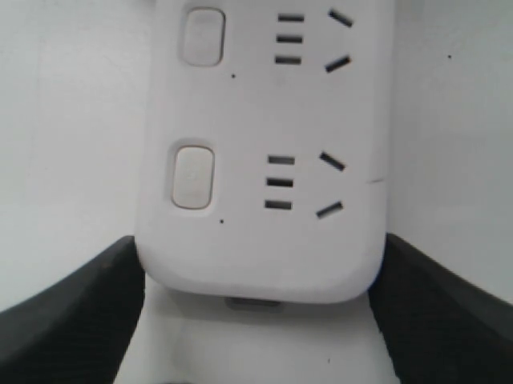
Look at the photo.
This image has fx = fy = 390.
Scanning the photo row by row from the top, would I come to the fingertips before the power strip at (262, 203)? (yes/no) No.
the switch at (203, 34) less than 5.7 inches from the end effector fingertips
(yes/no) Yes.
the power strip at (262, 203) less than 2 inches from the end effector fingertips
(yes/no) Yes.
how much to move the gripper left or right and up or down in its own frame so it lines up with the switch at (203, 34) Left by 0.7 inches, up by 2.7 inches.
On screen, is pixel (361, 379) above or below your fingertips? Below.
